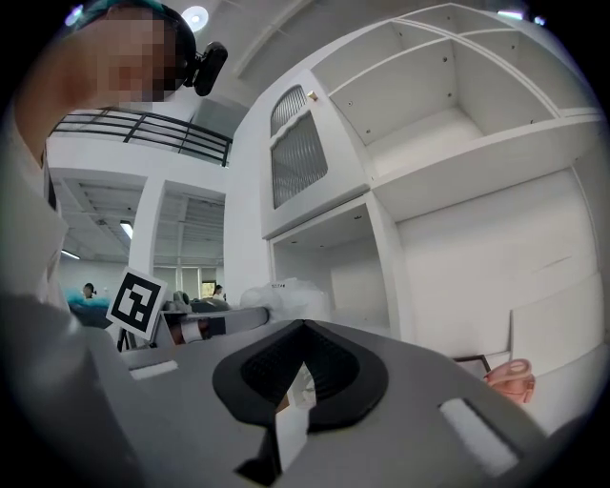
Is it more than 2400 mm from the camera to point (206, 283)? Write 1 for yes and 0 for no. 1
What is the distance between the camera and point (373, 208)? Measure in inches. ~8.2 in
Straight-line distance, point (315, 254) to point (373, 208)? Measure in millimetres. ~320 mm
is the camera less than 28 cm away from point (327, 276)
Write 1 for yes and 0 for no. 0
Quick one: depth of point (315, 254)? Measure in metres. ~0.509 m
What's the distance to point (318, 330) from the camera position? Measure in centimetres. ~9.3 cm
